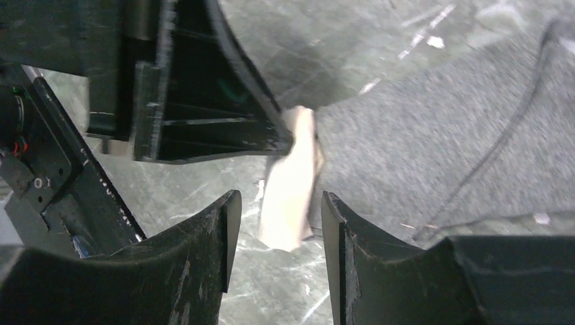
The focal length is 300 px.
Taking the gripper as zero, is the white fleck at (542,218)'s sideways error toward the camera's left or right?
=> Right.
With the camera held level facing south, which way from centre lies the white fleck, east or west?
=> West.
